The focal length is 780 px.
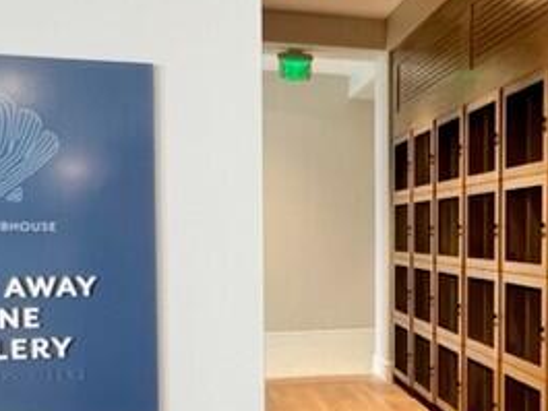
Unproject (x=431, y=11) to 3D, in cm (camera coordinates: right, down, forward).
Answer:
(115, -141, 569)

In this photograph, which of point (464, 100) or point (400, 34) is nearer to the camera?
point (464, 100)

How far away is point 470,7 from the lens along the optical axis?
4858 millimetres

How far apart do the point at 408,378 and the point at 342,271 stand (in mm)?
3501

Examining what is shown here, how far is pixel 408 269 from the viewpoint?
6.28 metres

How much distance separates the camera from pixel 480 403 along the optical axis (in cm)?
475

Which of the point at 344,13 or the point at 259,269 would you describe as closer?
the point at 259,269

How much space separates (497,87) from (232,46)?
3578mm

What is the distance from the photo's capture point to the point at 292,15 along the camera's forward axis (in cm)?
698

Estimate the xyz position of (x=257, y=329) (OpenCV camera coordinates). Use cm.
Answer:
(-2, 17, 106)

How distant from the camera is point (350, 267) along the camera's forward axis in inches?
386

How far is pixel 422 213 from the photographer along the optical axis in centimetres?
594

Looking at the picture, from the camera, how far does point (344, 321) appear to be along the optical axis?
9830 millimetres

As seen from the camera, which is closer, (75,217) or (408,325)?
(75,217)

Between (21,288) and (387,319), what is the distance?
20.0 feet

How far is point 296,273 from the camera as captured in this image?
972 cm

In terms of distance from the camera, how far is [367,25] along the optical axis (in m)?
7.10

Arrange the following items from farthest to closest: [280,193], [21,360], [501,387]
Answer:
[280,193]
[501,387]
[21,360]

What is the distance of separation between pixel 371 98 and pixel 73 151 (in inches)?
351

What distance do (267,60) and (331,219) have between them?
2070 mm

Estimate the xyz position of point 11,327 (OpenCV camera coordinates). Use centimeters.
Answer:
(-32, 15, 103)

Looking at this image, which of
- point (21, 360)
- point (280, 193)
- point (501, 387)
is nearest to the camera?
point (21, 360)

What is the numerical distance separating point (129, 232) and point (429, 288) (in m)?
4.94
